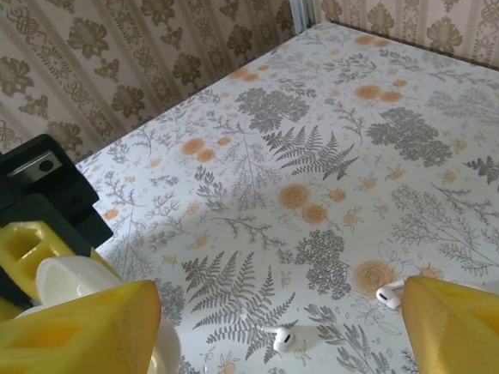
[INFO] the small white earbud at pixel 285,337 fingertip range: 248 millimeters
